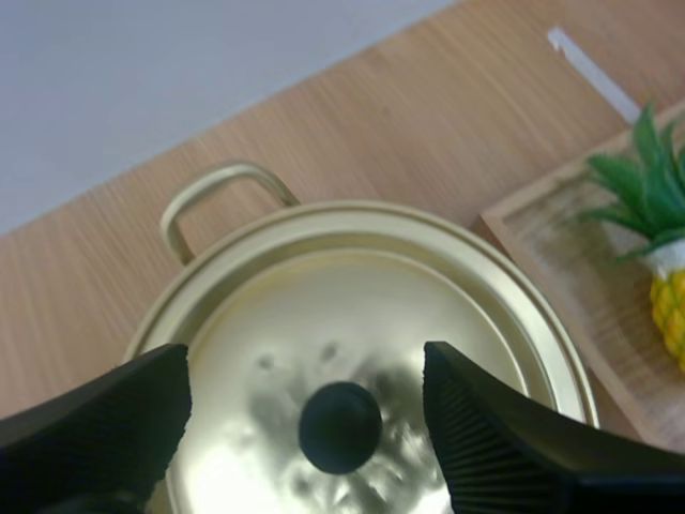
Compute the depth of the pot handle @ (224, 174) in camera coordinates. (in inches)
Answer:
That's 6.3in.
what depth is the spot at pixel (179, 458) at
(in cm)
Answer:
Around 15.3cm.
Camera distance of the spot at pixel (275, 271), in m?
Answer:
It's roughly 0.170m from the lens.
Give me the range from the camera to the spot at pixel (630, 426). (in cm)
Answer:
I'd say 18.6cm.
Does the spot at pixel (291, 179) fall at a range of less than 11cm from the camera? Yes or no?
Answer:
no
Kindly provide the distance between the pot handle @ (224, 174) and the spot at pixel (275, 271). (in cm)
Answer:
I get 4.3cm.
